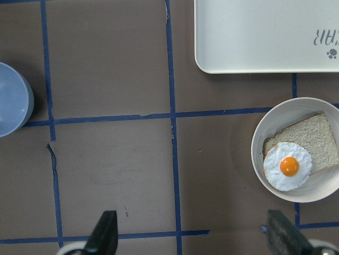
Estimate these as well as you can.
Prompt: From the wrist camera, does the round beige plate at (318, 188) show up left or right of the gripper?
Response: right

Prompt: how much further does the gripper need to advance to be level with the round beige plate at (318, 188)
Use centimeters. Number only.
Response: 31.2

